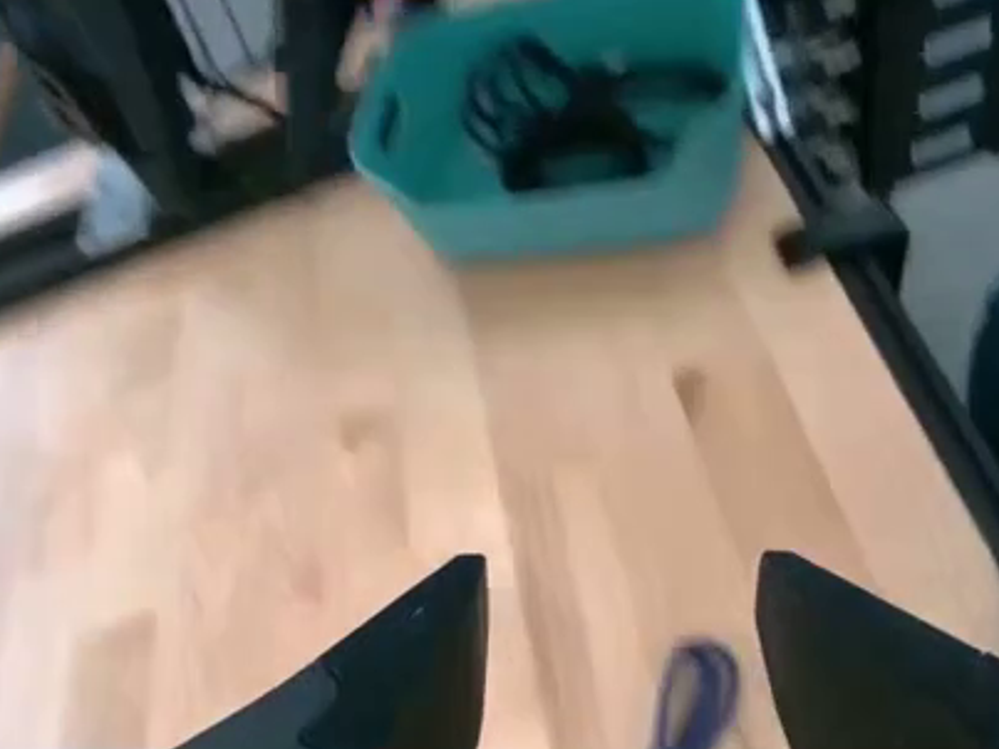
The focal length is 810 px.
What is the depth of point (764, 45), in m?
0.401
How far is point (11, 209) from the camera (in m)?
0.629
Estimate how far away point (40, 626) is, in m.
0.421
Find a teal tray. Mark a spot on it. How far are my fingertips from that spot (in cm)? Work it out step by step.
Where the fingertips would meet: pixel (633, 587), depth ≈ 11.0 cm
Teal tray: pixel (554, 197), depth ≈ 40.5 cm
Forward = object depth - fingertip depth = 40.5 - 11.0 = 29.5 cm
Right of the fingertips ≈ -1.3 cm
Down from the fingertips ≈ -14.5 cm
Total distance = sqrt(forward^2 + right^2 + down^2) = sqrt(29.5^2 + (-1.3)^2 + (-14.5)^2) = 32.9 cm
